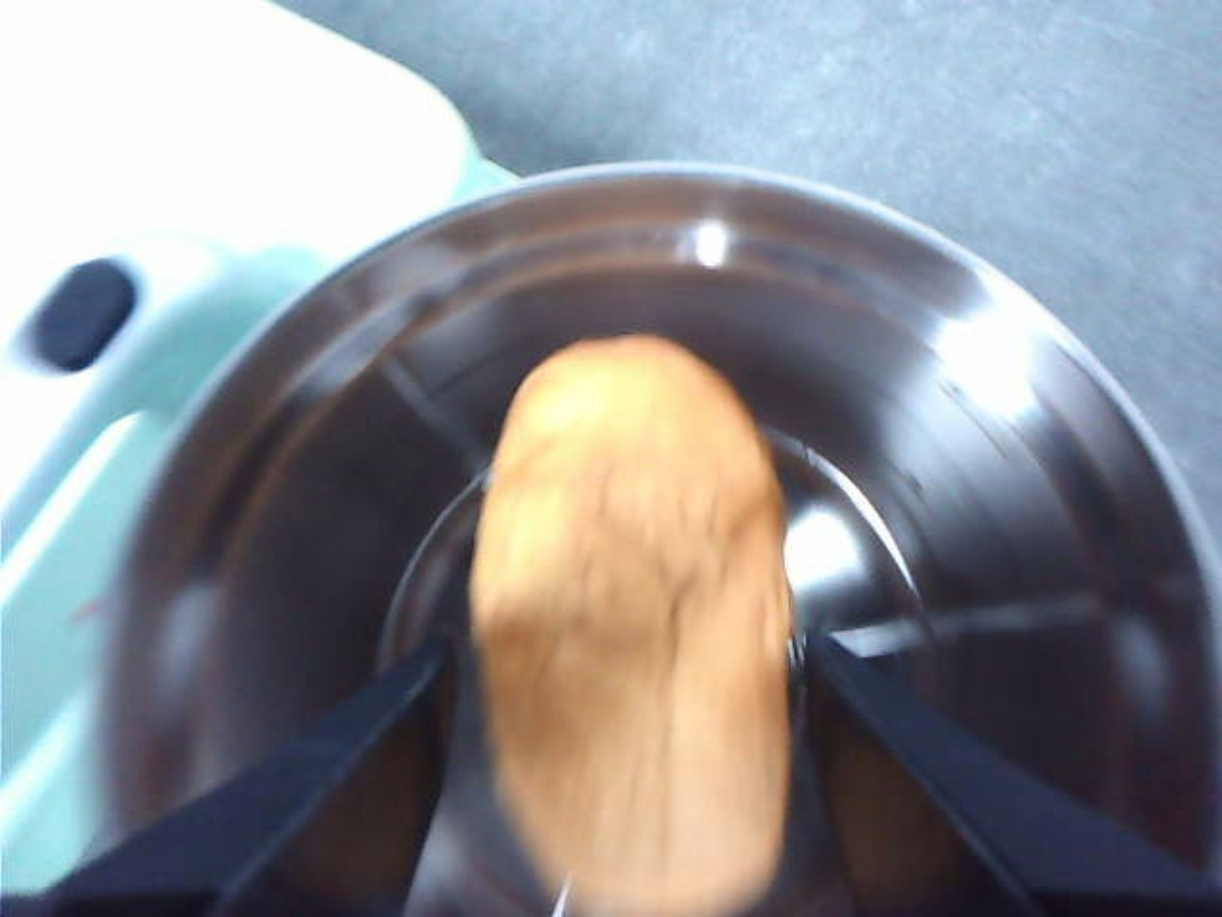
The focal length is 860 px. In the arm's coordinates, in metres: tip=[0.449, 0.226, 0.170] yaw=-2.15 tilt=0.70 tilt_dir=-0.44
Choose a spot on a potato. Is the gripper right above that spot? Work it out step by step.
Potato: pixel (634, 606)
Going straight down, the gripper lands at: (632, 662)
Gap right in the picture ≈ 0.000 m
Gap up in the picture ≈ 0.007 m
Picture right, in the arm's axes = (cos(yaw), sin(yaw)) = (cos(-2.15), sin(-2.15)) = (-0.547, -0.837)
Picture up, in the arm's axes = (-sin(yaw), cos(yaw)) = (0.837, -0.547)
Move = gap right × picture right + gap up × picture up = 0.000 × (-0.547, -0.837) + 0.007 × (0.837, -0.547) = (0.006, -0.004) m
New position = tip + move = (0.449, 0.226) + (0.006, -0.004) = (0.455, 0.222) m
Distance to move = √(0.006² + (-0.004)²) = 0.007 m
Lined up (within 0.02 m)? 0.007 < 0.02, so yes
